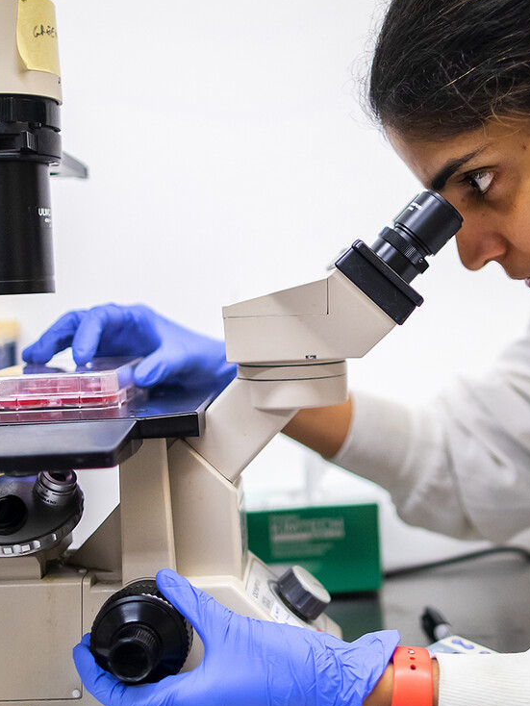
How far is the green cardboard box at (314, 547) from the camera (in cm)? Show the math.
Opposite edges: (249, 549), (379, 549)
Actual span: about 18.7 cm
Span in the image = 379 - 249 = 130 px
Focal length: about 880 px
Distance = focal length * actual span / span in the image = 880 * 18.7 / 130 = 126.6 cm
